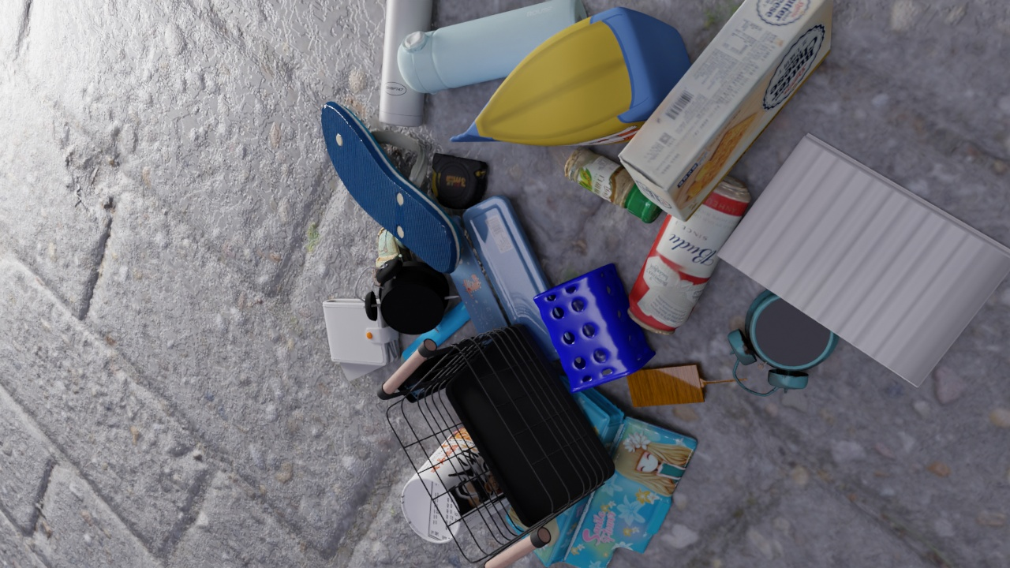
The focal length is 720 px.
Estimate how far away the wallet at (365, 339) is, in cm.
100.0
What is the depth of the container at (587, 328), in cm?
79.9
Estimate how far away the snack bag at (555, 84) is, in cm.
71.7
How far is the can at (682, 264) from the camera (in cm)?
74.0
